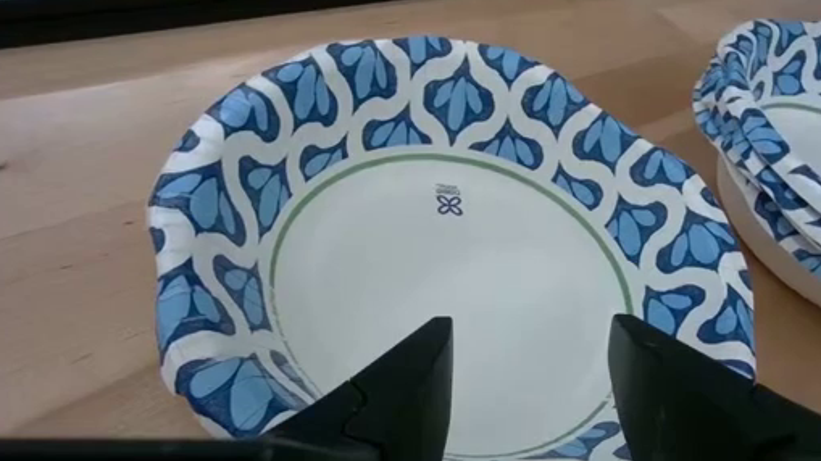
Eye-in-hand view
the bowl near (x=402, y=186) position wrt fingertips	1.6 inches to the left, then 0.2 inches up, then 4.6 inches forward.
